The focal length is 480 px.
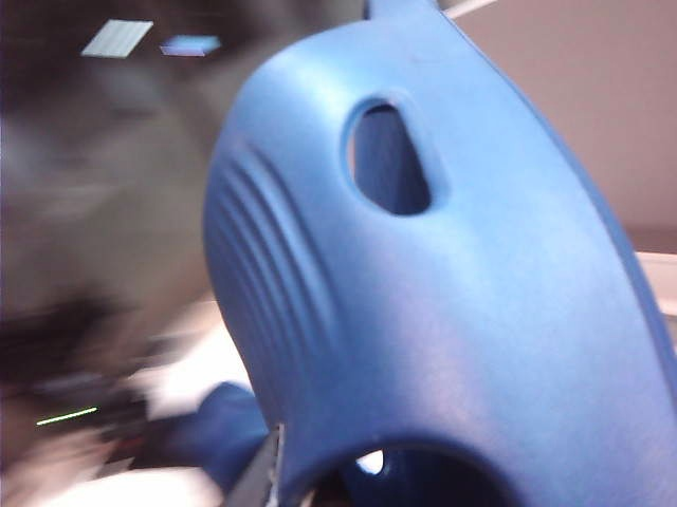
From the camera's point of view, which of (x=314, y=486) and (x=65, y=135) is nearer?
(x=314, y=486)

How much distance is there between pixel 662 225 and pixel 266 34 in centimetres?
318.2

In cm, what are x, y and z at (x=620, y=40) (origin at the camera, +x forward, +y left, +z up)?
(40.2, -23.0, 17.7)

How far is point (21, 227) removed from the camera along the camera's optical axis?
9.579ft

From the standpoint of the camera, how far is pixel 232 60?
10.413ft

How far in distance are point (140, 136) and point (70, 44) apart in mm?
655

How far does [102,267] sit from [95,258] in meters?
0.070

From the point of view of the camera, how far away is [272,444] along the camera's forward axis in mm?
88

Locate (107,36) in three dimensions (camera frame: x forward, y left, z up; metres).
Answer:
(2.992, 1.469, 1.337)

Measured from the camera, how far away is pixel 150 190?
3092mm

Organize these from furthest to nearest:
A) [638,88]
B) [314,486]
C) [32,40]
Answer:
[32,40]
[638,88]
[314,486]

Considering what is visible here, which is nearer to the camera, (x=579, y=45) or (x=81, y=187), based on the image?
(x=579, y=45)

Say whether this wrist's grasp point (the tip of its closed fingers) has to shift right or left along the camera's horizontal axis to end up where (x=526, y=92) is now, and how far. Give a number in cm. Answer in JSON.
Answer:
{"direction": "right", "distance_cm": 19.4}

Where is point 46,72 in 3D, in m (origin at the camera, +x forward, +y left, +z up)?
(2.909, 1.801, 1.086)

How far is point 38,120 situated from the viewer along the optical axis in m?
2.921

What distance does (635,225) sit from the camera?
51.5cm

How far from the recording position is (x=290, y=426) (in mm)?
92

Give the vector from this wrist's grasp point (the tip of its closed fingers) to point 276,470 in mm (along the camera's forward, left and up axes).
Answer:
(-14, 3, 0)

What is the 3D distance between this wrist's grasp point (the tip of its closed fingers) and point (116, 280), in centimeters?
330.3

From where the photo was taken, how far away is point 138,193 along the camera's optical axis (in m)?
3.073

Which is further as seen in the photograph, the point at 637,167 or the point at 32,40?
the point at 32,40

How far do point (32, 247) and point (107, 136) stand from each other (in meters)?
0.815

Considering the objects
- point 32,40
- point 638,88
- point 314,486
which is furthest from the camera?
point 32,40

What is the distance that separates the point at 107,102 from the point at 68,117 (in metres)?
0.245

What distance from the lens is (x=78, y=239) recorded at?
2999 millimetres

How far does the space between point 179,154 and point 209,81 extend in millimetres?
518
